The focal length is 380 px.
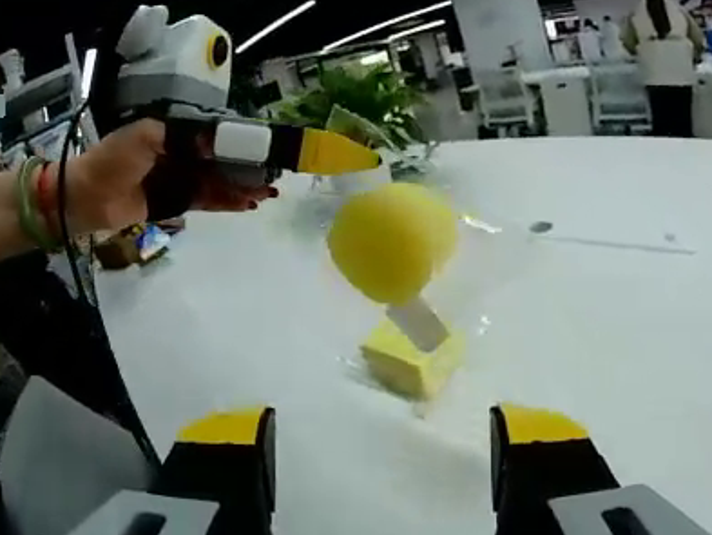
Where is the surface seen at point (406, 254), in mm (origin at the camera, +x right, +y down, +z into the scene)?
(30, -7, 226)

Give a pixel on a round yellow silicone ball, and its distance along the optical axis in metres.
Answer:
[392,240], 0.226 metres

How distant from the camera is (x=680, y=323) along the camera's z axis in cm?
28.4

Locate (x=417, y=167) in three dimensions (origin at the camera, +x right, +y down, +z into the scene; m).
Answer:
(0.167, -0.272, 1.010)

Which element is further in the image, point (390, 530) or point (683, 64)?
point (683, 64)

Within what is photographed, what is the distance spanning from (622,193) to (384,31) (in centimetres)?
549.6

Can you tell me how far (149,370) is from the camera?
0.530 m

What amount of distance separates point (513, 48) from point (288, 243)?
16.748 ft

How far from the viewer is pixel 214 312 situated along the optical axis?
0.642 metres

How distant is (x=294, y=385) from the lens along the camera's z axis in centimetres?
41.9

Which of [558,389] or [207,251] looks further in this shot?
[207,251]

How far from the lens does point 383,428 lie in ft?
1.078

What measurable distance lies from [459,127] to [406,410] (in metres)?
4.761

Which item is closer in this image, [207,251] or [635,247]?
[635,247]

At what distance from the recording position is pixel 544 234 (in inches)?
20.95

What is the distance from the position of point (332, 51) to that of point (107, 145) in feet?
18.984

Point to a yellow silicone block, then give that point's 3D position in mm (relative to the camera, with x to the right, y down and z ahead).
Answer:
(406, 361), at (46, 87, 341)

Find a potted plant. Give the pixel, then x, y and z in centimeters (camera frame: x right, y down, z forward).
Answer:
[365,100], at (1.6, -35.4, 76.2)

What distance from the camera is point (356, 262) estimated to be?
0.243 meters

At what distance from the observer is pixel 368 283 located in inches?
9.63

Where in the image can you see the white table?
(705, 340)
